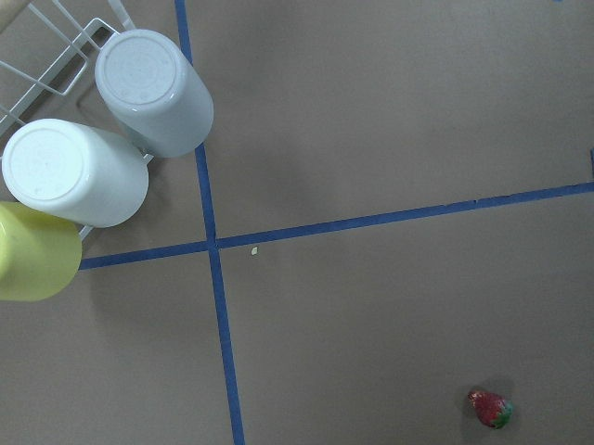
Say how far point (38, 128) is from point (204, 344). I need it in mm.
236 mm

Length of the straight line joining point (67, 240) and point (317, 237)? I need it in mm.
218 mm

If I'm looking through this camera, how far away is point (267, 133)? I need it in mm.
433 mm

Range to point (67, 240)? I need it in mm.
316 mm

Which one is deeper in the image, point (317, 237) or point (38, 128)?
Point (317, 237)

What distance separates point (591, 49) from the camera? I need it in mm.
466 mm

